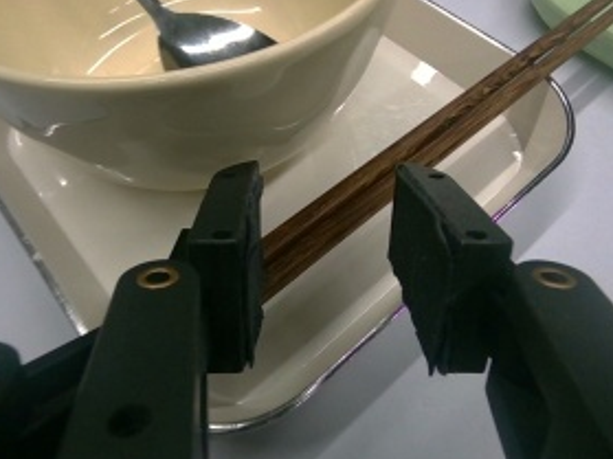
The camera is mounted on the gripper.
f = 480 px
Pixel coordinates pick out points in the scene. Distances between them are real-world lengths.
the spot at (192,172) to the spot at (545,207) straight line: 10.7 centimeters.
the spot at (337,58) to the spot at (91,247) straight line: 9.2 centimeters.
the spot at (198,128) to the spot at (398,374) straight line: 7.8 centimeters.
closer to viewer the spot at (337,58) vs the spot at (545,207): The spot at (337,58).
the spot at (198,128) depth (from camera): 9.6 centimeters.
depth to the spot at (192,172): 11.6 centimeters.
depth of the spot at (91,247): 14.1 centimeters.
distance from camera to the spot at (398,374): 12.3 centimeters.
